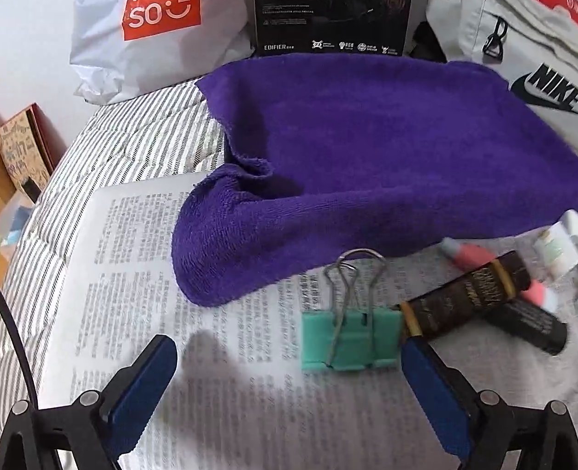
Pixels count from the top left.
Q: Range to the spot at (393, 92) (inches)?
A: 10.1 in
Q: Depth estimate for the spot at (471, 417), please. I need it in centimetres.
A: 5.2 cm
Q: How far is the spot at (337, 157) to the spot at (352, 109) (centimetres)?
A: 7.7 cm
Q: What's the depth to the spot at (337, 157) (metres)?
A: 0.187 m
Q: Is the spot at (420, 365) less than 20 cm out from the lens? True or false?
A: true
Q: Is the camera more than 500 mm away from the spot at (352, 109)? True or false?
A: false
